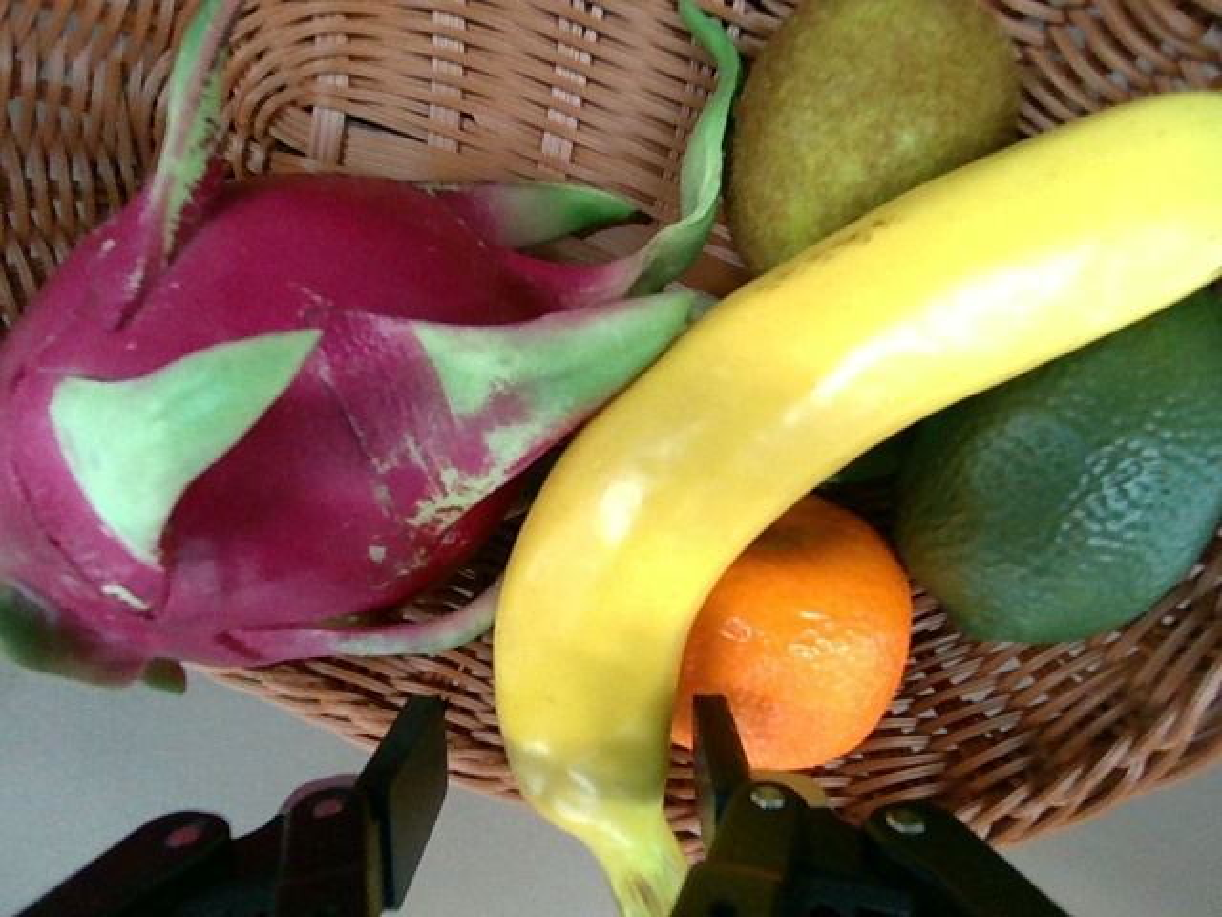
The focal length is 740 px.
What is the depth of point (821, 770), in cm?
20.2
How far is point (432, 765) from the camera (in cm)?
14.7
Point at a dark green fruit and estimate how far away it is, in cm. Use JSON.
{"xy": [1081, 486], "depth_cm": 14.2}
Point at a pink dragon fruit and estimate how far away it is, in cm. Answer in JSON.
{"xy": [287, 419], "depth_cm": 12.6}
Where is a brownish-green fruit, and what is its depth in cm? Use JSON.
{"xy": [867, 106], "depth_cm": 14.5}
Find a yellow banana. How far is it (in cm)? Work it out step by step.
Pixel: (802, 402)
Opposite edges: (521, 792), (1112, 108)
Apparent span = sqrt((1112 - 521)**2 + (792 - 108)**2) = 904 px
True span ~ 16.5 cm
Depth = focal length * true span / apparent span = 740 * 16.5 / 904 = 13.5 cm
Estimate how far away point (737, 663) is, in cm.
16.0
